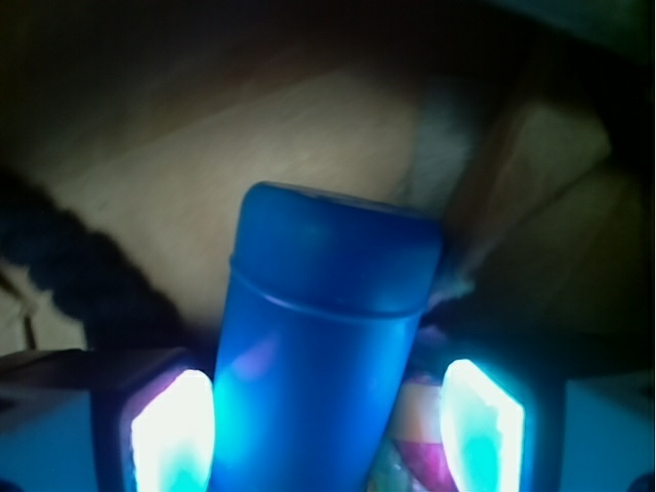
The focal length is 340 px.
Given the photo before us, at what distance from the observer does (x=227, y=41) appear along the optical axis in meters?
0.08

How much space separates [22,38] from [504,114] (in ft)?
0.42

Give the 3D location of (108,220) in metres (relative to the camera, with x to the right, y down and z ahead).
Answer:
(-0.054, -0.008, 0.087)

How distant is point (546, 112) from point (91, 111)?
0.11 m

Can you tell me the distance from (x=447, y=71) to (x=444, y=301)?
0.05 metres

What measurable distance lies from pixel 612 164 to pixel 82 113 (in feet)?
0.43

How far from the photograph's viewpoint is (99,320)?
9.2 cm

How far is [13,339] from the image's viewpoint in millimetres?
96

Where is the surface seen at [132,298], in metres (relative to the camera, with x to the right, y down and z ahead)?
(-0.048, 0.013, 0.090)

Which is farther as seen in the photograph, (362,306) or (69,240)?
(69,240)

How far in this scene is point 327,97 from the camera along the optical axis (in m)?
0.08

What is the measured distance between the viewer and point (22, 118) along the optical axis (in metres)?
0.09

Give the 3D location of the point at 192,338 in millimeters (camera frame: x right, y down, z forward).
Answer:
(-32, 24, 91)

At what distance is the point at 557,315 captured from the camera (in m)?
0.08

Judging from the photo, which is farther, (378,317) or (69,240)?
(69,240)

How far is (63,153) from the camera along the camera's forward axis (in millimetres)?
86

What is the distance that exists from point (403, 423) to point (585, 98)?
0.292ft

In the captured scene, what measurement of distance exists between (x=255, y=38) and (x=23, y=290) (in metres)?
0.10

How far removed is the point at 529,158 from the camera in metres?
0.07

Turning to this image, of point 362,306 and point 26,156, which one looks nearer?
point 362,306

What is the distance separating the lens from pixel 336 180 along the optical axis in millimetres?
80
